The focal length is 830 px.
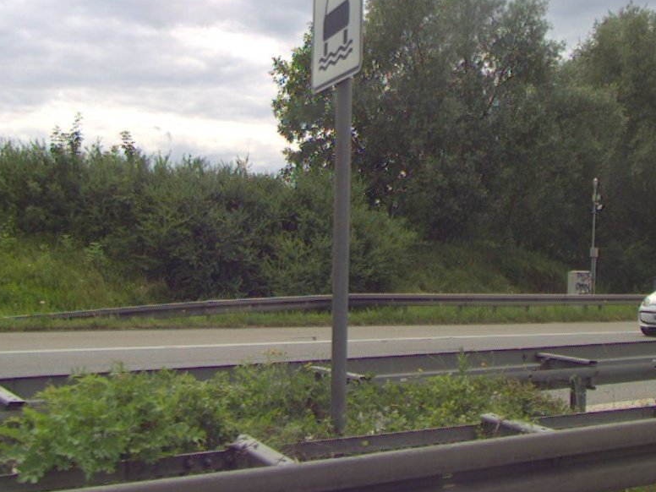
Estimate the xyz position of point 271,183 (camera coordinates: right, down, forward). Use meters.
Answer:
(-1.89, -2.00, 27.44)

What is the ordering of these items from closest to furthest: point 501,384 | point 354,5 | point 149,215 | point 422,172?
point 354,5 → point 501,384 → point 149,215 → point 422,172

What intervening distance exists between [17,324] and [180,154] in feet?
41.8

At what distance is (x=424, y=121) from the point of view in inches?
1314

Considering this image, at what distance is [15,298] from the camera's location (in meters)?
19.5

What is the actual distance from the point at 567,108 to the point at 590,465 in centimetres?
3276

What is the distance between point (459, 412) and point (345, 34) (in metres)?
2.12

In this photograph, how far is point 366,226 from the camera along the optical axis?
97.9ft

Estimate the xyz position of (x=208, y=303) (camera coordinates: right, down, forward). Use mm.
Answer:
(-2753, 1249, 18771)

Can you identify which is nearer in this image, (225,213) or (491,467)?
(491,467)

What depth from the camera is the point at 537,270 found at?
34.7 m

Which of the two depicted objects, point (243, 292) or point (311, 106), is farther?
point (311, 106)

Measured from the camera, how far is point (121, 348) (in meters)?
12.0

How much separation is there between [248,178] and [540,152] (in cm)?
1336

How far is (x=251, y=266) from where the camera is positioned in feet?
78.9

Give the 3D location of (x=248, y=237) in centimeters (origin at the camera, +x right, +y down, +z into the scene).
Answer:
(-240, -26, 2447)

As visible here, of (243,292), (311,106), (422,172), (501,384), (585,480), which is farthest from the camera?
(311,106)

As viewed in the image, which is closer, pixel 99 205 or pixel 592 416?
pixel 592 416

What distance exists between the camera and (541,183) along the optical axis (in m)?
35.7

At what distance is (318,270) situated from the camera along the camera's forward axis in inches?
973

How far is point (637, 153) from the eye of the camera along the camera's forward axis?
39.1m

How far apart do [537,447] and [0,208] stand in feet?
70.6

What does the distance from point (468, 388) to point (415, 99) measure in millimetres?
30158
